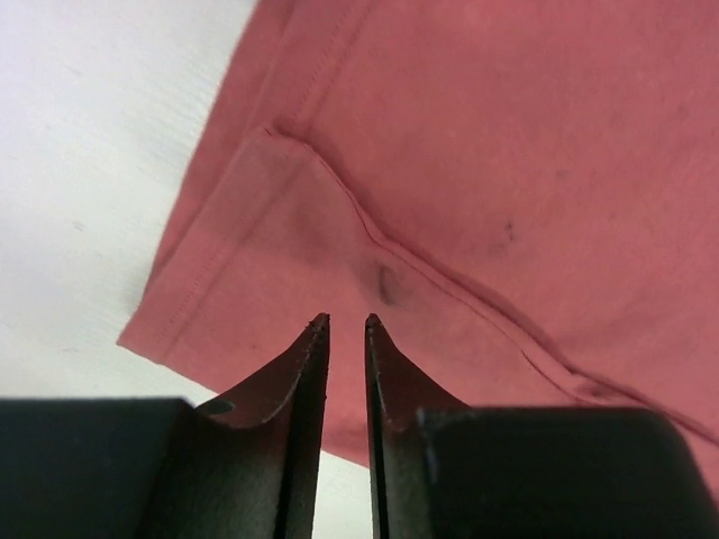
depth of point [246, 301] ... 185 mm
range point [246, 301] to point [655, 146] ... 161 mm
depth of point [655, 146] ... 142 mm
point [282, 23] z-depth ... 138 mm
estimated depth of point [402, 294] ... 174 mm
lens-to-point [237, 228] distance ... 170 mm
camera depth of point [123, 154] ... 164 mm
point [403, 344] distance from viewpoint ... 184 mm
